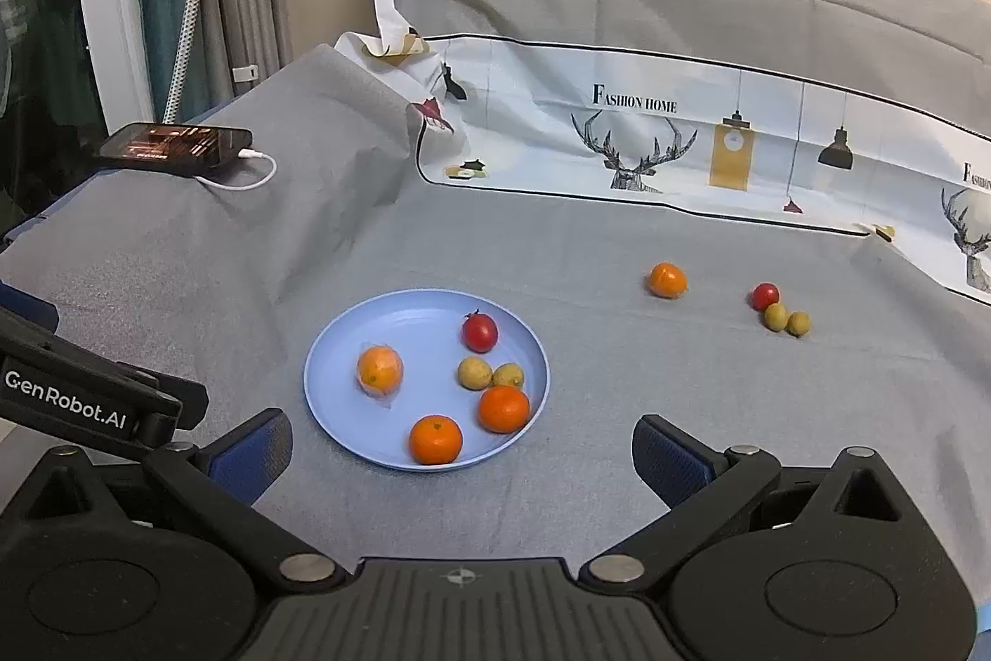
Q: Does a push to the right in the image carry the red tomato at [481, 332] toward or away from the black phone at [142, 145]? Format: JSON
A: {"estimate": "away from"}
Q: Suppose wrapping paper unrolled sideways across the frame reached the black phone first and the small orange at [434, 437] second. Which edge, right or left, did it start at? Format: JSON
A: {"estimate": "left"}
